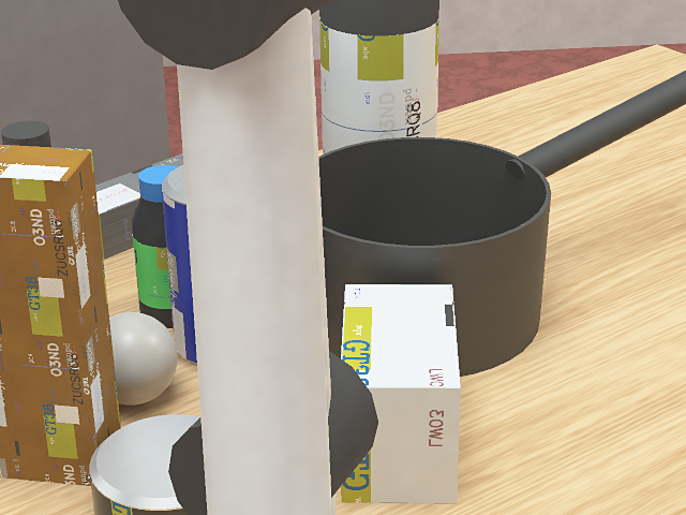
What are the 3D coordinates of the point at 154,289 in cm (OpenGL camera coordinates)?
(-12.5, -2.1, -94.5)

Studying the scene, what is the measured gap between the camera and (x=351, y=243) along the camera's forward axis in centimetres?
86.3

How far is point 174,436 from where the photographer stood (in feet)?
2.575

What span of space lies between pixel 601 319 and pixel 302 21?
0.564 meters

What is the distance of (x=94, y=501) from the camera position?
0.761m

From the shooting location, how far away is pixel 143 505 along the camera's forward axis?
735 mm

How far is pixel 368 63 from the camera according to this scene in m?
1.021

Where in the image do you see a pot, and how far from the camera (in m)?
(464, 208), 1.012 m

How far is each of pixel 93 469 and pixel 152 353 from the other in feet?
0.345

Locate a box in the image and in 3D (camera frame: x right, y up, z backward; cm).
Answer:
[405,391], at (3.3, -7.0, -75.1)

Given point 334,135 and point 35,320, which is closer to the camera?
point 35,320

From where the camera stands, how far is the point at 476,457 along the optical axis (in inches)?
32.40

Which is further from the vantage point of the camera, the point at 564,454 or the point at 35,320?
the point at 564,454

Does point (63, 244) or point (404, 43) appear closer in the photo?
point (63, 244)

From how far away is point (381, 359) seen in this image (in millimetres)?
773

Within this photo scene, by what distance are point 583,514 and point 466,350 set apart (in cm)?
15.1

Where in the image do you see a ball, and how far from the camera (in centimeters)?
(142, 357), 84.4 centimeters

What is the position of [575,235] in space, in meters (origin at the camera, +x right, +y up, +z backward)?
(0.174, 0.017, -1.071)

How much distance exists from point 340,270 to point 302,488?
0.412 m

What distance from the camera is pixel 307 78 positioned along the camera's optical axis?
446 mm
